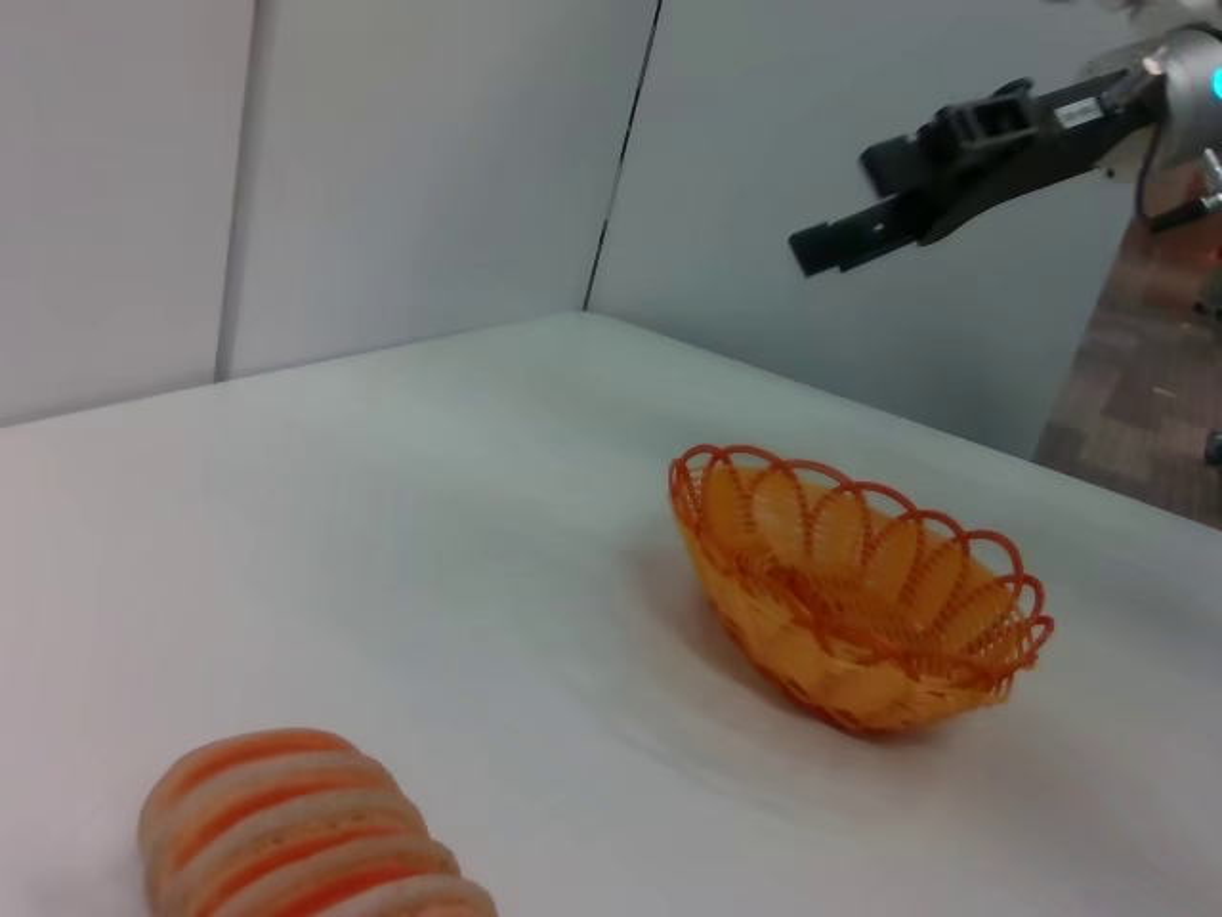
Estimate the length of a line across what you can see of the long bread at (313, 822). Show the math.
Physical size: about 6.4 cm
Edge pixels: (138, 822), (424, 822)
Size in the image = 424 - 138 = 286 px
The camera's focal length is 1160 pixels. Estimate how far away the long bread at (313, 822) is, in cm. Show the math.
Distance from the camera = focal length * physical size / size in the image = 1160 * 6.4 / 286 = 26.0 cm
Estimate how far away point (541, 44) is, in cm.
73.5
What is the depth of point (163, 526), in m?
0.43
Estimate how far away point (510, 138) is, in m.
0.74
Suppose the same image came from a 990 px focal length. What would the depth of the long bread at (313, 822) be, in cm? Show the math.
Distance from the camera = focal length * physical size / size in the image = 990 * 6.4 / 286 = 22.2 cm
